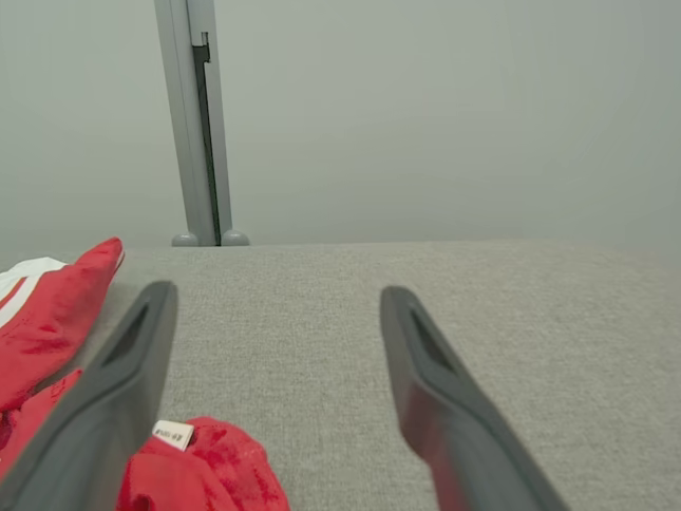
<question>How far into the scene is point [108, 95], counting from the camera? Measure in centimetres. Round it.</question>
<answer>61 cm.</answer>
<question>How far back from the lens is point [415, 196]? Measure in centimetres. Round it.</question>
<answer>69 cm.</answer>
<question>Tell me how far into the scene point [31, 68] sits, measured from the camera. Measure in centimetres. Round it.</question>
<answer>58 cm.</answer>
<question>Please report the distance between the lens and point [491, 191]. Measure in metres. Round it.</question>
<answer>0.69 m.</answer>
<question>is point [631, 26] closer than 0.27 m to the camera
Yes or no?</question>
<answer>No.</answer>
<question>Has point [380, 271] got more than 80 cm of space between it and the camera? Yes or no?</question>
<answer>No.</answer>
